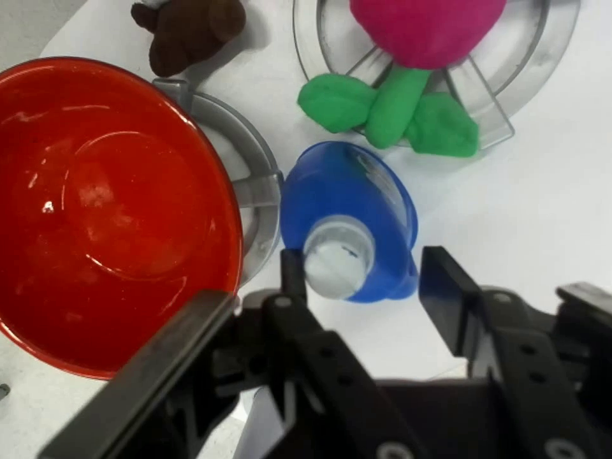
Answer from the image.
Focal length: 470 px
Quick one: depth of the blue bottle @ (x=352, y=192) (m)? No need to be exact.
roughly 0.19 metres
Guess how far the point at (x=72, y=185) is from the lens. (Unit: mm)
roughly 272 millimetres
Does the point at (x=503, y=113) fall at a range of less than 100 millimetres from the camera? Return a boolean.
false
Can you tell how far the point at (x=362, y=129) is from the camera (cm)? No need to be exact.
roughly 24 centimetres
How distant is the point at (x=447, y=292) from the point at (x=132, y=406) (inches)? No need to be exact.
roughly 4 inches
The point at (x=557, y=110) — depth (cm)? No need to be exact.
roughly 24 centimetres
